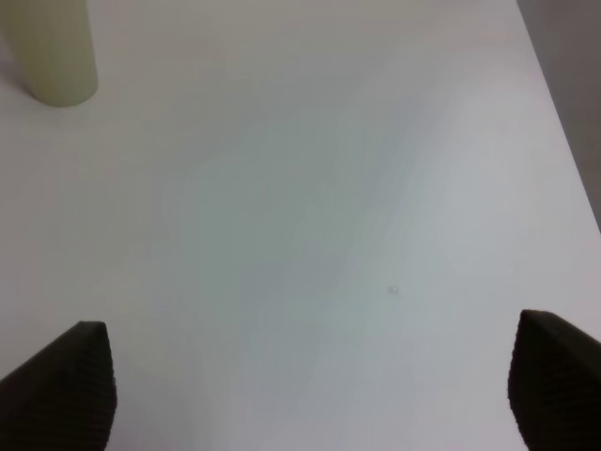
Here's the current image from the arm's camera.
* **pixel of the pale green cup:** 53,53
